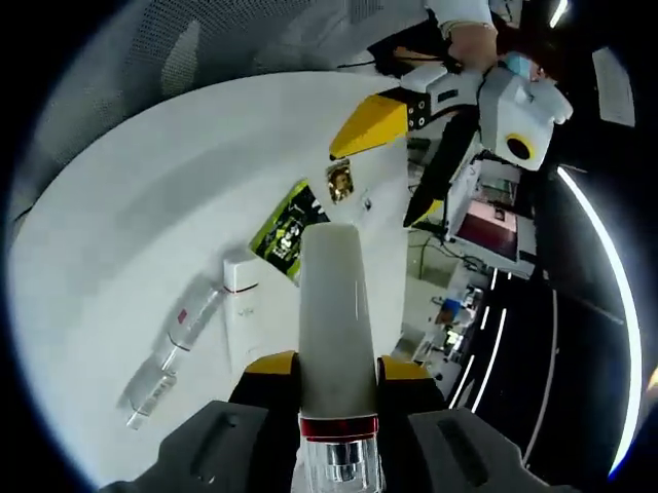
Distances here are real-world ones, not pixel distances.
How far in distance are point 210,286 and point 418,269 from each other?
381.9 cm

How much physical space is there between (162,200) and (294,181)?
6.83 inches

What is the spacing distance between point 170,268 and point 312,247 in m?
0.17

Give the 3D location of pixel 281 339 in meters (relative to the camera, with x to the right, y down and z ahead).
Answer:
(-0.106, 0.143, 0.347)

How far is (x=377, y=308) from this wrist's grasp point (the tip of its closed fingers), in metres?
0.58

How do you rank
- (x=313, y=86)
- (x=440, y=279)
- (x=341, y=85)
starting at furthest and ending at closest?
(x=440, y=279)
(x=341, y=85)
(x=313, y=86)

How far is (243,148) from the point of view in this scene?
0.20 m

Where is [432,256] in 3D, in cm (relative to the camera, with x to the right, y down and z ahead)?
(160.7, -1.1, 366.7)

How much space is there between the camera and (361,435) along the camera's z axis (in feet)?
0.24

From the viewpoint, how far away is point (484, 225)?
0.64m

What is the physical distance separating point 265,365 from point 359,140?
119mm

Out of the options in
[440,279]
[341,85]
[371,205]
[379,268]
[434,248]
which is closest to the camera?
[341,85]

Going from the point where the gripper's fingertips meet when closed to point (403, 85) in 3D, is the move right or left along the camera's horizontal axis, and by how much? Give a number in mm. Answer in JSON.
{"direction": "right", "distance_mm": 28}

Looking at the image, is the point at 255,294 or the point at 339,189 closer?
the point at 255,294

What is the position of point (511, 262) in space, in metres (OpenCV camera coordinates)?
(0.501, 0.016, 0.503)

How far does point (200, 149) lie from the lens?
16.3 centimetres

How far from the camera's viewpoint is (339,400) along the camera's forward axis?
8.1 centimetres

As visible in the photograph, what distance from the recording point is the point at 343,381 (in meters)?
0.09

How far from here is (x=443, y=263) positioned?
353.8 cm

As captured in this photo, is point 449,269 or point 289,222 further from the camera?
point 449,269

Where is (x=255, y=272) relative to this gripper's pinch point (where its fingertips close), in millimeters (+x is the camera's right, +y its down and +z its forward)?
(-111, -37, 108)

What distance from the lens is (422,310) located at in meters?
2.71

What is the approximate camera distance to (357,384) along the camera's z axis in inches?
3.39

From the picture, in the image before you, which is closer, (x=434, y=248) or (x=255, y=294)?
(x=255, y=294)

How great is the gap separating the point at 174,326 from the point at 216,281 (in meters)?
0.07

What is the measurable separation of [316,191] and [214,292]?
0.20 metres

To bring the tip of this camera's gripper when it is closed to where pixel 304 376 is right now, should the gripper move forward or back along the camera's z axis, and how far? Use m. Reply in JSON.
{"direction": "back", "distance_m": 0.037}
